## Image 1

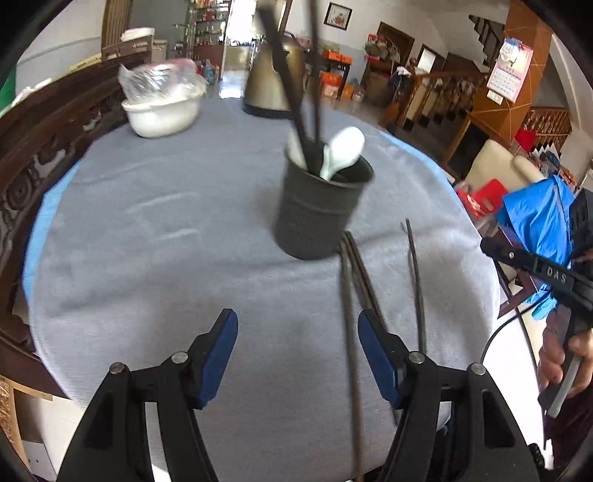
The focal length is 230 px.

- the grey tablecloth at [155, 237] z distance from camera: 21.3 cm.
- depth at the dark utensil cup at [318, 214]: 17.4 cm.
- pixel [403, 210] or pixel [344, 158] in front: Pixel [344, 158].
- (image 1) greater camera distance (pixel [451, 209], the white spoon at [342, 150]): Pixel [451, 209].
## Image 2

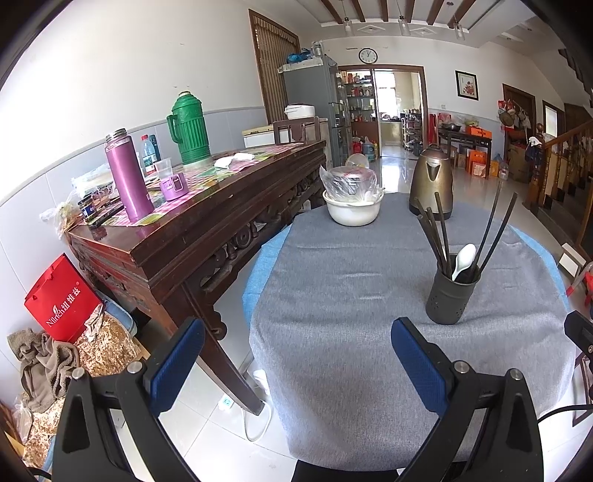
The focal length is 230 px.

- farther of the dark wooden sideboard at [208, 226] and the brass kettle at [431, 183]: The brass kettle.
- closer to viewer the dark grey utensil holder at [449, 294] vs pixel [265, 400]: The dark grey utensil holder at [449, 294].
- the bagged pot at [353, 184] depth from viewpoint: 59.0 cm.
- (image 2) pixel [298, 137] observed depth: 163.0 cm.
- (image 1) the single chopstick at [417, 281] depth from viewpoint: 25.0 cm.
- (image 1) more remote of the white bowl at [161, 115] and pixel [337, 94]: Pixel [337, 94].
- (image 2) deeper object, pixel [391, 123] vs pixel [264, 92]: Pixel [391, 123].
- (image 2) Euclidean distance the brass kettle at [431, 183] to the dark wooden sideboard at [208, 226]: 63.5 cm.
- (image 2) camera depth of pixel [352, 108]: 386.0 cm.
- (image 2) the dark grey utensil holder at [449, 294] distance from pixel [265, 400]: 82.8 cm.
